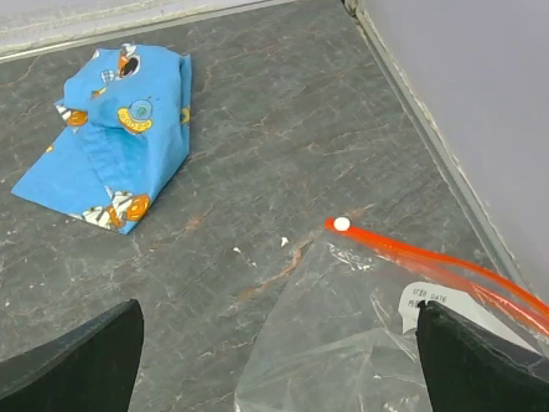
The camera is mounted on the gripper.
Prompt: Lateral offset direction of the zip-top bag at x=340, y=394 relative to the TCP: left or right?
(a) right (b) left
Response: a

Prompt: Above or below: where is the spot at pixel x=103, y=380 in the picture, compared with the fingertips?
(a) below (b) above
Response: a

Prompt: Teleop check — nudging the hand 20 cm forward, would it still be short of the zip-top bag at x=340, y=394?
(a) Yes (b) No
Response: b

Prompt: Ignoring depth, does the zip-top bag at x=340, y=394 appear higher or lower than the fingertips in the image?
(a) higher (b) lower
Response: b

